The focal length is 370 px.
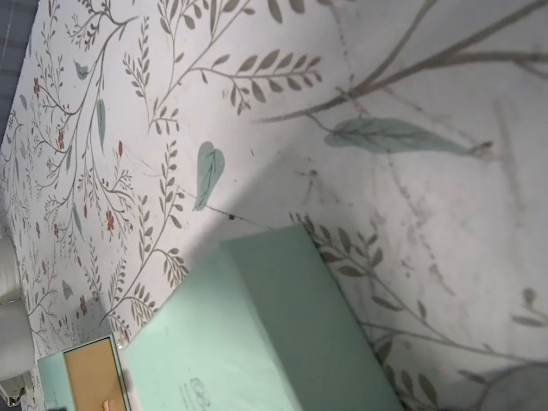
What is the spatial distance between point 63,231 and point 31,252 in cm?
15.3

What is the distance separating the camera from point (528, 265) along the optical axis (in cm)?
7.9

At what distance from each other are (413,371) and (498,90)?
0.067 meters

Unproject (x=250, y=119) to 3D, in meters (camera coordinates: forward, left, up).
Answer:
(0.134, 0.009, 0.029)

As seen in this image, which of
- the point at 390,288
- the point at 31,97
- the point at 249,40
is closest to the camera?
the point at 390,288

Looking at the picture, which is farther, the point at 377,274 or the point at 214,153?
the point at 214,153

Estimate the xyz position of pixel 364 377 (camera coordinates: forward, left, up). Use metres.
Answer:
(0.099, -0.024, -0.043)

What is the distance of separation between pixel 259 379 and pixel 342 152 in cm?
6.2

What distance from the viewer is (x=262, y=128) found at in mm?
131

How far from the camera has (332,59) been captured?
108 mm

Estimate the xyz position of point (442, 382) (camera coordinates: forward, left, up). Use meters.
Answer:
(0.093, -0.042, -0.042)

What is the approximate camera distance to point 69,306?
0.329 metres

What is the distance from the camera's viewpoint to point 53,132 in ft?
0.998

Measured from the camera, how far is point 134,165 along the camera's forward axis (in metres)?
0.204

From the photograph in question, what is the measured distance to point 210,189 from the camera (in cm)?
15.5

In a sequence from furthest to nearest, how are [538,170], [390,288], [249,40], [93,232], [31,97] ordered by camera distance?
[31,97]
[93,232]
[249,40]
[390,288]
[538,170]

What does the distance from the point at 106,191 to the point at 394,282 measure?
0.200 meters

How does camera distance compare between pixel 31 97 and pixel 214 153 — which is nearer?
pixel 214 153

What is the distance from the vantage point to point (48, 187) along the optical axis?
336 mm

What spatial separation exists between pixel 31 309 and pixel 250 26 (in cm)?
48.9

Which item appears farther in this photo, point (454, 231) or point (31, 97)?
point (31, 97)

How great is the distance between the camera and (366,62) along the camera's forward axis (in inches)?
3.97

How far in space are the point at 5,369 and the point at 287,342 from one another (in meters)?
0.549
